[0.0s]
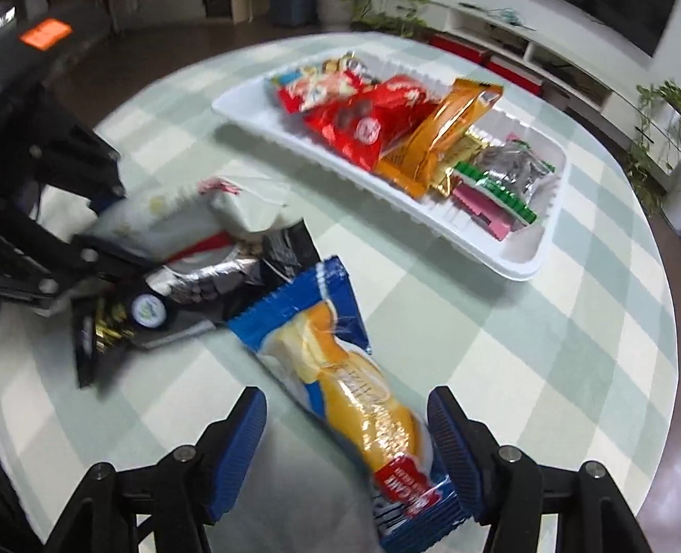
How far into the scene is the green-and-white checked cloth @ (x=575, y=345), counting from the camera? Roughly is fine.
162 mm

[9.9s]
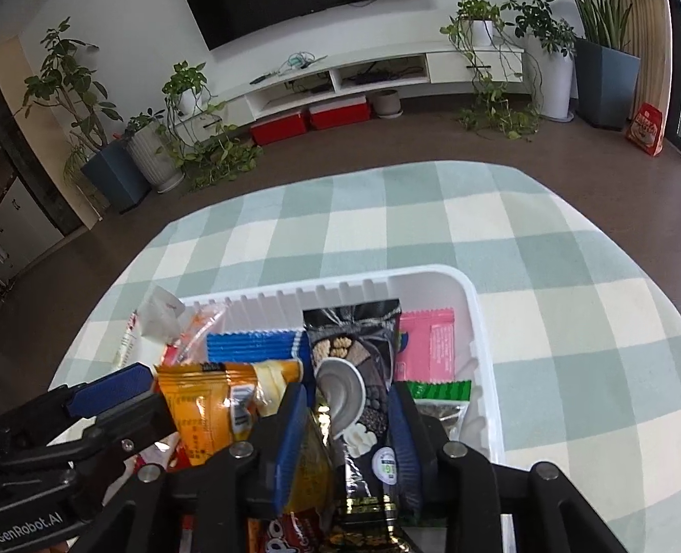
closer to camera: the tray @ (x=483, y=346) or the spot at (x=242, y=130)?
The tray @ (x=483, y=346)

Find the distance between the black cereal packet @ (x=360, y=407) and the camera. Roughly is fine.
118 mm

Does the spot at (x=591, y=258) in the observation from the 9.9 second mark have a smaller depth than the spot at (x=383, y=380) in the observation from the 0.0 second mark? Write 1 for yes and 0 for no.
0

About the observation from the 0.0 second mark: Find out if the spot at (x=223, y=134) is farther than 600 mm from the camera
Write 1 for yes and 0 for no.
0

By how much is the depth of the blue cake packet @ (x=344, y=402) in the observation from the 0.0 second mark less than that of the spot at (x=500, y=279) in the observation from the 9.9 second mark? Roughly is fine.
94 mm

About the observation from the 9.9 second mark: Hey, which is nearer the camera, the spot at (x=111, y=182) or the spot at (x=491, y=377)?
The spot at (x=491, y=377)

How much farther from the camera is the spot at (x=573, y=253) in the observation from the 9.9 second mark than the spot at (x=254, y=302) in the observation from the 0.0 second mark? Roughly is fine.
49 mm

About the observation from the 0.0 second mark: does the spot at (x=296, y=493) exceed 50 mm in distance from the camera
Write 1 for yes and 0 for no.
1

